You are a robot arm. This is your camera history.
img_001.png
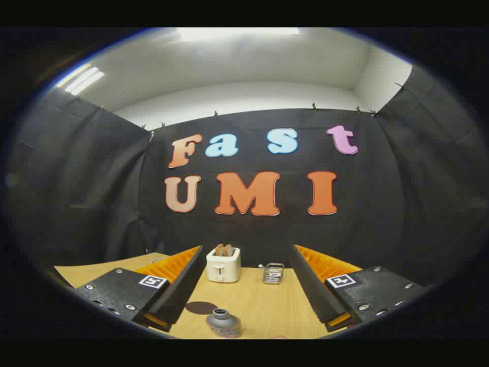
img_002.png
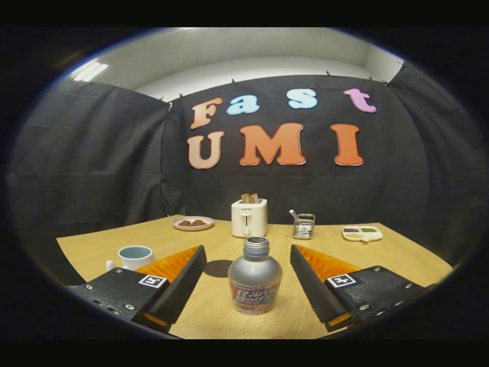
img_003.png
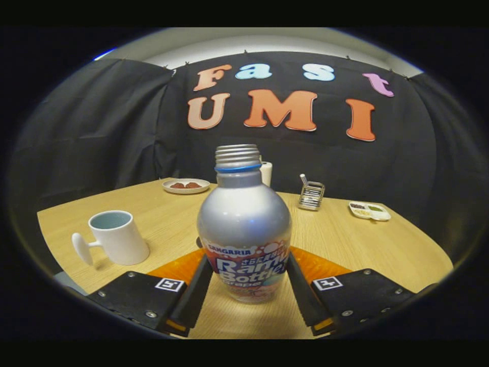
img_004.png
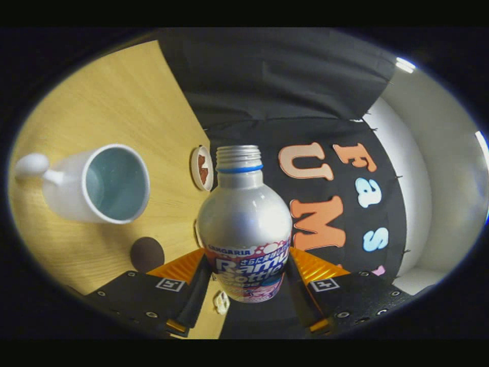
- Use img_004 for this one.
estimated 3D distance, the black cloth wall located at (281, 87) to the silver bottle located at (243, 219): 84 cm
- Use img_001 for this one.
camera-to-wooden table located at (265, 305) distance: 43 cm
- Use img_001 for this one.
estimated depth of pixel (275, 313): 37 cm
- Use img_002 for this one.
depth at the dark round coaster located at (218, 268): 36 cm
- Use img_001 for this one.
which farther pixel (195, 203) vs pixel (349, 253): pixel (195, 203)
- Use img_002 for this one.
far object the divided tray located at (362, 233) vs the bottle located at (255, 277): the divided tray
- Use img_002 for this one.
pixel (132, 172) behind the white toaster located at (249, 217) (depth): 28 cm
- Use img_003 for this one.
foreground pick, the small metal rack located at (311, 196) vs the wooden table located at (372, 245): the wooden table
